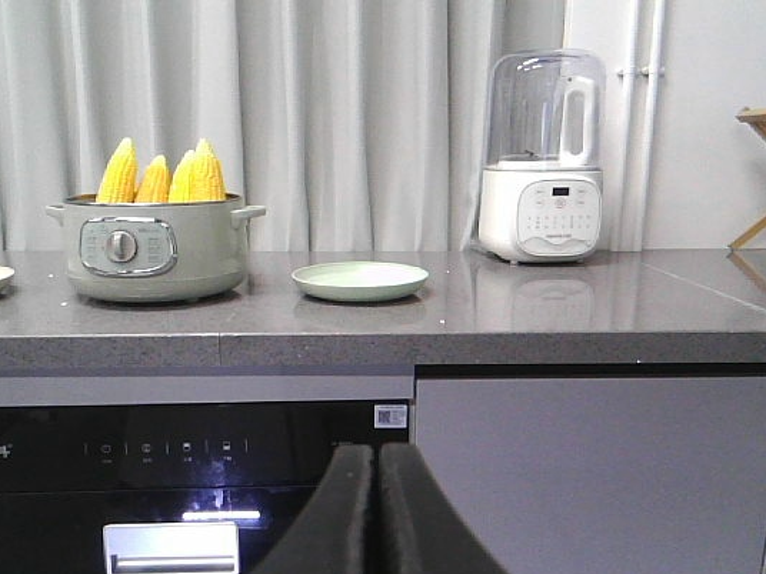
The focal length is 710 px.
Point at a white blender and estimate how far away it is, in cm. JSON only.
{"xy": [542, 174], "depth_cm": 120.6}
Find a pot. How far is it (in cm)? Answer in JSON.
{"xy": [142, 250], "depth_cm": 87.8}
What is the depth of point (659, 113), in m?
1.38
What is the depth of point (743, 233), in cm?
142.0
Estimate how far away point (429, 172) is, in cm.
138.1
